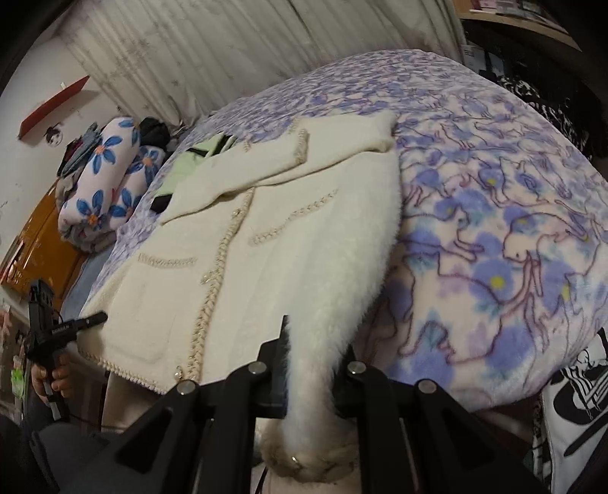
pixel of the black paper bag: not in frame
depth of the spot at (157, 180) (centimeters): 87
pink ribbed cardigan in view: no
